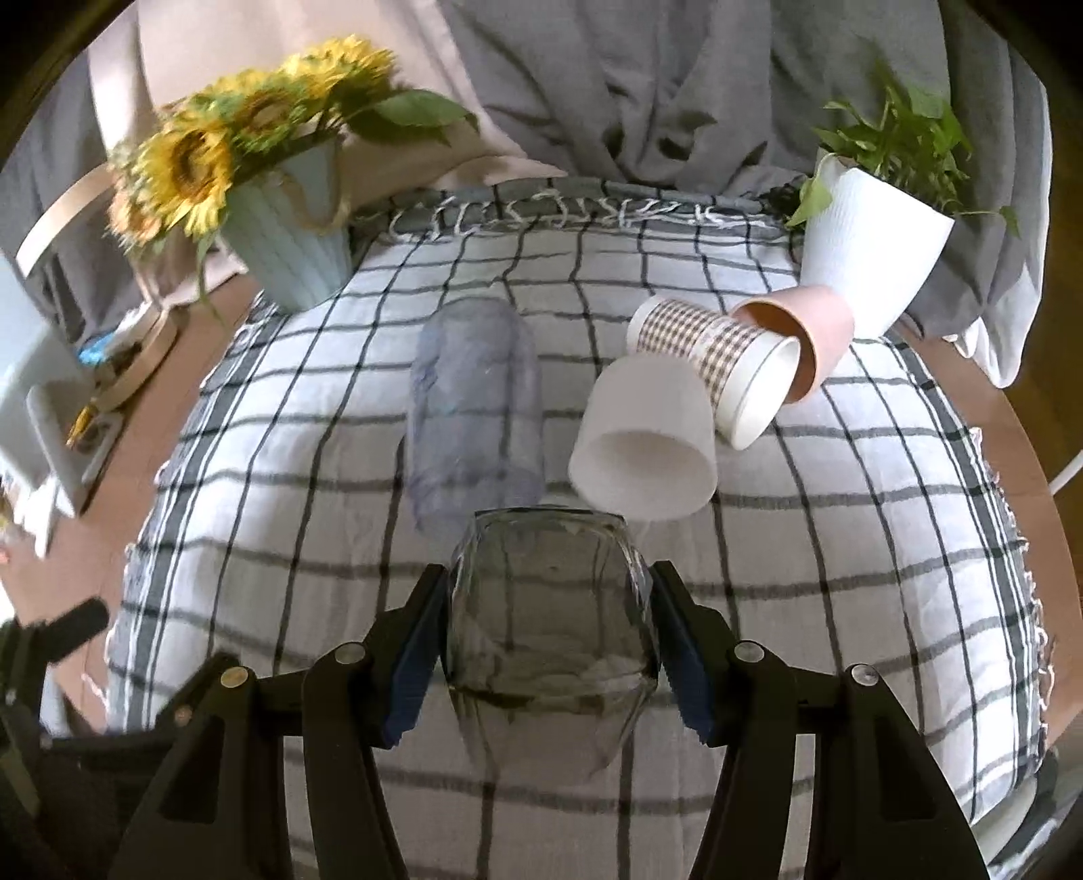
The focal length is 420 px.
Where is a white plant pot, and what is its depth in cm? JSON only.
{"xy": [874, 246], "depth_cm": 21.9}
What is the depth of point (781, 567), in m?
0.188
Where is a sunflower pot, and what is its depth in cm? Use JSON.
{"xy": [283, 224], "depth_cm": 25.9}
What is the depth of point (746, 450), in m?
0.230
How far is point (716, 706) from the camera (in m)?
0.064
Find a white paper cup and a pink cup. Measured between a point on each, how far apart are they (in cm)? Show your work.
White paper cup: at (644, 462), depth: about 17.7 cm
Pink cup: at (818, 316), depth: about 20.6 cm
Gap across the image: about 15.5 cm
Depth gap = 20.6 - 17.7 = 2.9 cm
Straight-line distance = sqrt(gap across the image^2 + depth gap^2) = sqrt(15.5^2 + 2.9^2) = 15.8 cm
